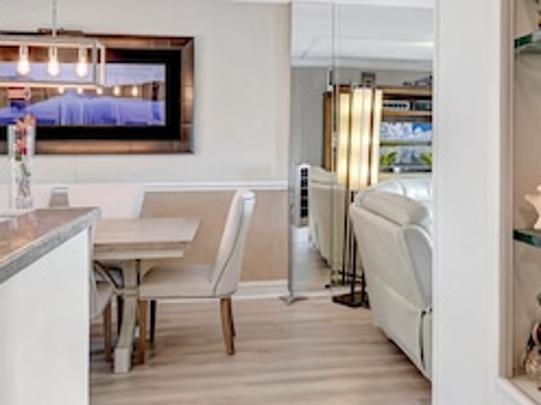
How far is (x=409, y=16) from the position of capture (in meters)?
5.46

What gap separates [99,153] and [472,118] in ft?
14.5

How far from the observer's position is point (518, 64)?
1206mm

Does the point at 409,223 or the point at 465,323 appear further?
the point at 409,223

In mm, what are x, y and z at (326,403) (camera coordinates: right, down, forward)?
(288, 968, 3286)

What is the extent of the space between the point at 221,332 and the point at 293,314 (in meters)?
0.64

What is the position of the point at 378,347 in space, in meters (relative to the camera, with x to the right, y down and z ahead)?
(0.69, 0.89, 4.13)

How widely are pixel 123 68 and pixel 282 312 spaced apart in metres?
2.23

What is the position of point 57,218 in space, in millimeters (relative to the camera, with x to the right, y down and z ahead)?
(-583, 41, 2059)

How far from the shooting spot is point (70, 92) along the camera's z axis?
17.7 ft

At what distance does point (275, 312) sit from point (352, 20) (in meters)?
2.46

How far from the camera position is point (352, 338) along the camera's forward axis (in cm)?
434

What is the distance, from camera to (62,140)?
5.42m

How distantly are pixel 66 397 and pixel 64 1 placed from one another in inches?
159

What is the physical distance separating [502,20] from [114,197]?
4092 millimetres

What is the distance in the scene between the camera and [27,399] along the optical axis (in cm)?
162

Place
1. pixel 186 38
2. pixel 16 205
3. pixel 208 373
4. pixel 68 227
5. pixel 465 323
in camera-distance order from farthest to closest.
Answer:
1. pixel 186 38
2. pixel 208 373
3. pixel 16 205
4. pixel 68 227
5. pixel 465 323

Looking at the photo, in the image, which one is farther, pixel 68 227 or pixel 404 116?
pixel 404 116

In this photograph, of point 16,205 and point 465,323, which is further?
point 16,205

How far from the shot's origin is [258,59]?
17.8ft

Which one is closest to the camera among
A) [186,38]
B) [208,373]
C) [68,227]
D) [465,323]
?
[465,323]

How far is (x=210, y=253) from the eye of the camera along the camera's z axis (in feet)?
18.1

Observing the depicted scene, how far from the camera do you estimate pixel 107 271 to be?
414 centimetres
